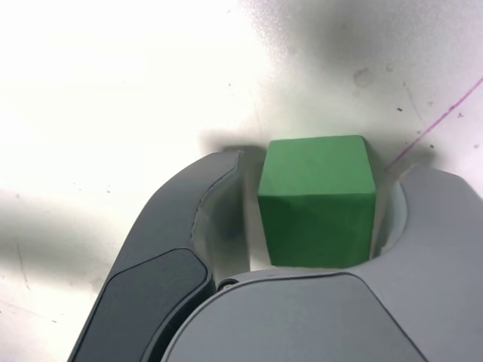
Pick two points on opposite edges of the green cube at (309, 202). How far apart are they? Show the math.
Real span ≈ 4.0 cm
Opposite edges: (259, 202), (375, 202)
Span in pixels = 375 - 259 = 116 px
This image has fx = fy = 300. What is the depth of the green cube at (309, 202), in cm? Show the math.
Distance from the camera = focal length × real span / span in pixels = 300 × 4.0 / 116 = 10.3 cm
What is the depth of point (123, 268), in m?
0.072
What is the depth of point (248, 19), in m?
0.107
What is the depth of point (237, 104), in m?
0.128
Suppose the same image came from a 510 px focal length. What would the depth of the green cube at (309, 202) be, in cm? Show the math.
Distance from the camera = focal length × real span / span in pixels = 510 × 4.0 / 116 = 17.6 cm
